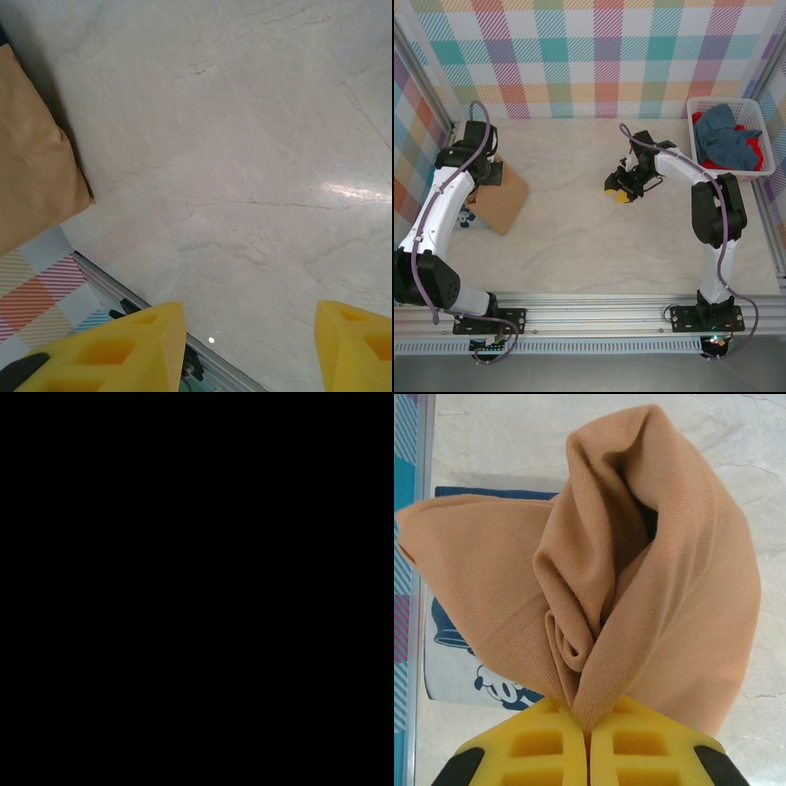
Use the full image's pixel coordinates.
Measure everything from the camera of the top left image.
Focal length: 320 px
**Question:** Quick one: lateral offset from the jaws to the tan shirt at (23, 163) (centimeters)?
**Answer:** Left: 22.0 cm.

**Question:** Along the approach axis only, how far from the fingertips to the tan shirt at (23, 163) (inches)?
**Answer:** 8.9 in.

